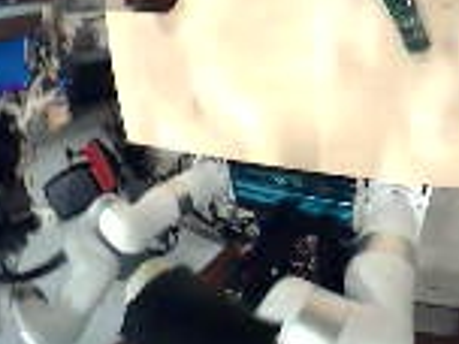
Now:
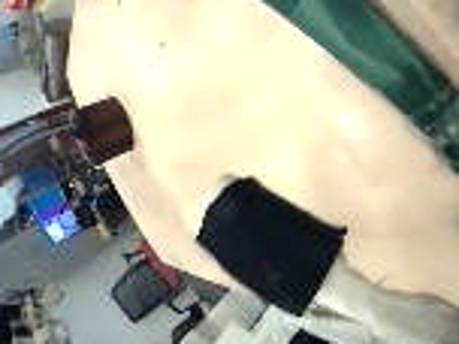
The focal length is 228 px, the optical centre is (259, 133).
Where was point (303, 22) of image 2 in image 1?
out of view
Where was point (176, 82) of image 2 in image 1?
out of view
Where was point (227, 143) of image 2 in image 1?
[278, 11]
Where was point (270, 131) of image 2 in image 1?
[314, 8]
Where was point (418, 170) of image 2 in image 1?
[390, 48]
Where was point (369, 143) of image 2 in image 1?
[369, 27]
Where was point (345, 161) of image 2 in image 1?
[353, 34]
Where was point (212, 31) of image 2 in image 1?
out of view
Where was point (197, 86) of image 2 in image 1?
out of view
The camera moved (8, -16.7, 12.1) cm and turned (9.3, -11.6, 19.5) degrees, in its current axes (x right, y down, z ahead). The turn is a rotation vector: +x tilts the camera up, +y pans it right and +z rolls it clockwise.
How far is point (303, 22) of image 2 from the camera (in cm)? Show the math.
Same point in image 1: out of view, so can't triangulate
Estimated depth ~ 11.2 cm
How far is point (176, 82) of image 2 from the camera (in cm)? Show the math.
Same point in image 1: out of view, so can't triangulate
Estimated depth ~ 26.7 cm
